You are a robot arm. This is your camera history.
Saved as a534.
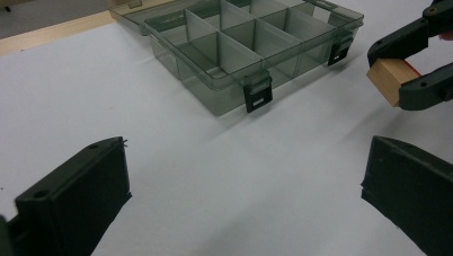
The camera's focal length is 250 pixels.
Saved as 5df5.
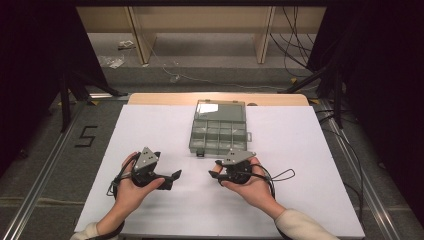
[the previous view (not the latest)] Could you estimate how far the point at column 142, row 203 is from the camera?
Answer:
163mm.
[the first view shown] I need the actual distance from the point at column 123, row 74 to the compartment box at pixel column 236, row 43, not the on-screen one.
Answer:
125mm.
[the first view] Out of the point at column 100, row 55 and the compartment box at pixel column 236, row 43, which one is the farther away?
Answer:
The point at column 100, row 55.
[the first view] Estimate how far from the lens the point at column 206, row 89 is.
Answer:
202mm.
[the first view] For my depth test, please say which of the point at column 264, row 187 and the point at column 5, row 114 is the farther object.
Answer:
The point at column 5, row 114.
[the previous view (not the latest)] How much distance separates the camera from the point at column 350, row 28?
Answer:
250mm.
